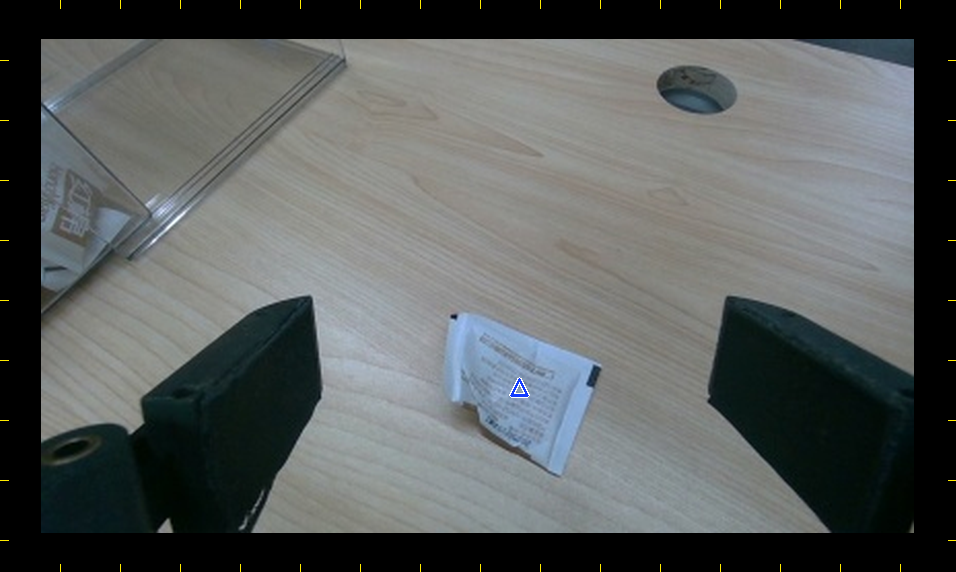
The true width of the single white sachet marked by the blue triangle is 6.0 centimeters.
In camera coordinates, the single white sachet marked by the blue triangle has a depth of 18.4 centimeters.
